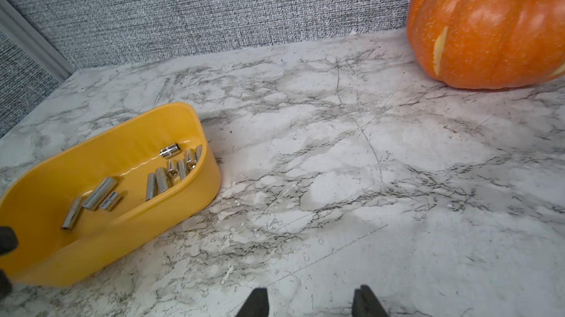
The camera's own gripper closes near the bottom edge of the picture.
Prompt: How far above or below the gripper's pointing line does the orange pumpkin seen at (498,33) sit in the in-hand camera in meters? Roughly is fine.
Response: 0.11 metres up

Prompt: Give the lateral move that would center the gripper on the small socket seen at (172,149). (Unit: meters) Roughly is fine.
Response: 0.22 metres left

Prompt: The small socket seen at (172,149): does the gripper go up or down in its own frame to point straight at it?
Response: down

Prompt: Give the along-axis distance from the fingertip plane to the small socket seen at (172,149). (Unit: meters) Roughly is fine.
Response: around 0.27 metres

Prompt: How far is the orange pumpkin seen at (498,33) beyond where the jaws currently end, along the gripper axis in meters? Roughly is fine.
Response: around 0.22 metres

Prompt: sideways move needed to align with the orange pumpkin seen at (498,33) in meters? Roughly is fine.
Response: 0.20 metres right

